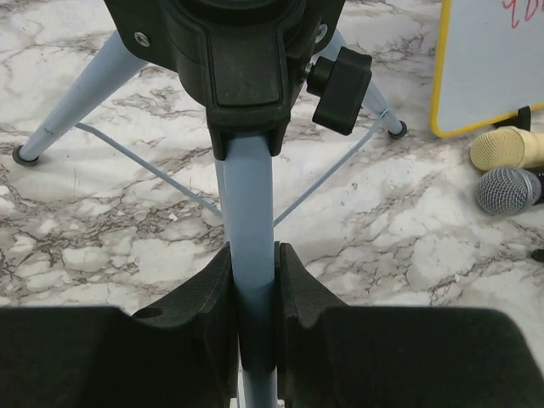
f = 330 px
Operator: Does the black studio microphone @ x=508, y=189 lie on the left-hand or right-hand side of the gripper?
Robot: Right, no doubt.
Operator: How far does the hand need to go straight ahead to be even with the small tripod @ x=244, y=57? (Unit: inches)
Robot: About 0.3 inches.
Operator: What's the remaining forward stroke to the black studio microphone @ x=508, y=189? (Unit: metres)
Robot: 0.133 metres from the fingertips.
